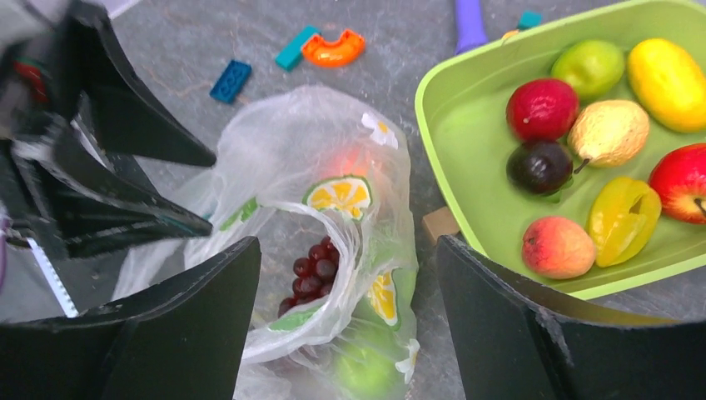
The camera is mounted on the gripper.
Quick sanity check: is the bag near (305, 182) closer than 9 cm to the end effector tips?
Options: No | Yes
No
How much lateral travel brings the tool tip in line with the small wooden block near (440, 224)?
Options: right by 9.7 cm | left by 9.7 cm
right by 9.7 cm
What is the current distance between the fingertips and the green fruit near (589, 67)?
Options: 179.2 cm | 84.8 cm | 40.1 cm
40.1 cm
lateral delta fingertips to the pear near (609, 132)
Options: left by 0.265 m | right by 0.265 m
right by 0.265 m
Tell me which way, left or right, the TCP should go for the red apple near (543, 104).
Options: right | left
right
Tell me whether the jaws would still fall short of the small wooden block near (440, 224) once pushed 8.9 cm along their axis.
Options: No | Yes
Yes
